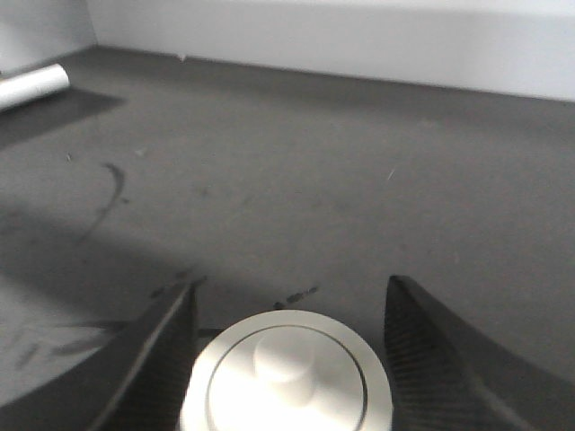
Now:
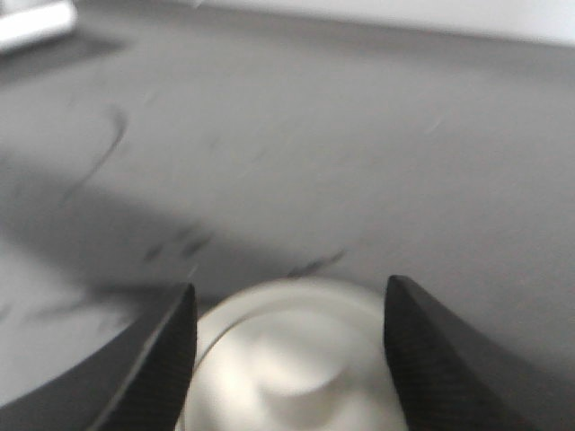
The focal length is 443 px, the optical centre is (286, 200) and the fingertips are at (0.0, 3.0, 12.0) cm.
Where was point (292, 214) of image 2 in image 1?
[274, 253]
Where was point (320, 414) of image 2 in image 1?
[304, 395]
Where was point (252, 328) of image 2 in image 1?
[246, 346]
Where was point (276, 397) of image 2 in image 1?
[271, 384]
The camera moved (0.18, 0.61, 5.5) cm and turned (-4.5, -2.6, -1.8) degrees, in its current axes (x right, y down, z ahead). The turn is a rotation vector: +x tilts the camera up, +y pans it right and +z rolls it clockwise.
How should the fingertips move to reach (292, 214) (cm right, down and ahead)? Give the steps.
Same point in image 1: (274, 253)
Lens distortion: small
With the camera's turn undone = (274, 253) rotated by (4.5, 2.6, 1.8) degrees = (293, 218)
Parallax in y = 218 - 214 = 4 px, too small to triangulate
Depth by eye: about 31.3 cm
Right of the camera = (x - centre x) * depth / focal length = (292 - 286) * 31.3 / 443 = 0.4 cm
Down from the camera = (y - centre y) * depth / focal length = (214 - 200) * 31.3 / 443 = 1.0 cm
Offset = (right, down, depth) - fingertips = (0.4, 1.0, 31.3) - (0.0, 3.0, 12.0) = (0.4, -2.0, 19.3) cm
Is that point where the fingertips would close? no
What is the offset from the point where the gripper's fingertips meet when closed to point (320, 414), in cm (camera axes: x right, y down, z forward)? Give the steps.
Same point in image 1: (304, 395)
Lens distortion: small
With the camera's turn undone = (304, 395) rotated by (4.5, 2.6, 1.8) degrees = (318, 356)
Parallax in y = 356 - 414 = -58 px
Pixels from centre = 356 - 200 = 156 px
Depth = (focal length * move down - pixels from centre * move ahead) / parallax = (443 * 0.61 - 156 * 5.5) / (-58) = (270.23 - 858) / (-58) = -587.77 / (-58) = 10.1 cm
Right of the camera = (x - centre x) * depth / focal length = (320 - 286) * 10.1 / 443 = 0.8 cm
Down from the camera = (y - centre y) * depth / focal length = (414 - 200) * 10.1 / 443 = 4.9 cm
Offset = (right, down, depth) - fingertips = (0.8, 4.9, 10.1) - (0.0, 3.0, 12.0) = (0.8, 1.9, -1.9) cm
Is that point where the fingertips would close? yes
